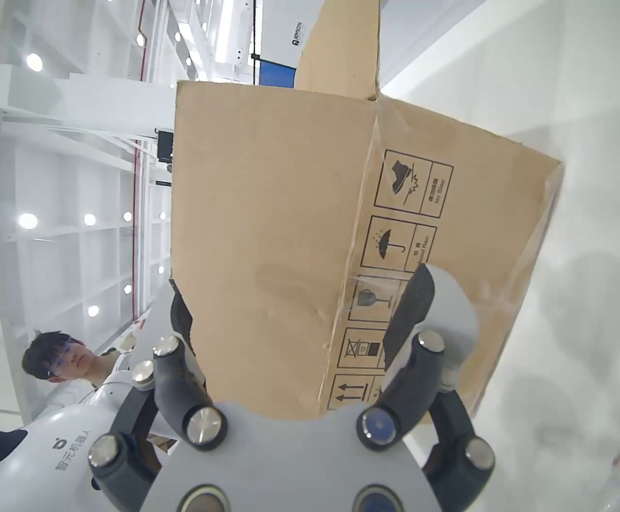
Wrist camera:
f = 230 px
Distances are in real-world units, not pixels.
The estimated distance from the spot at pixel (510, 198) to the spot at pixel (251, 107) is 18.7 cm.
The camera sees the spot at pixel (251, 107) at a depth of 13.3 cm.
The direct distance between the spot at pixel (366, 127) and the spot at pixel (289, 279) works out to 10.8 cm.
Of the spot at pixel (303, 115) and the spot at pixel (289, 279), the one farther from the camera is the spot at pixel (289, 279).
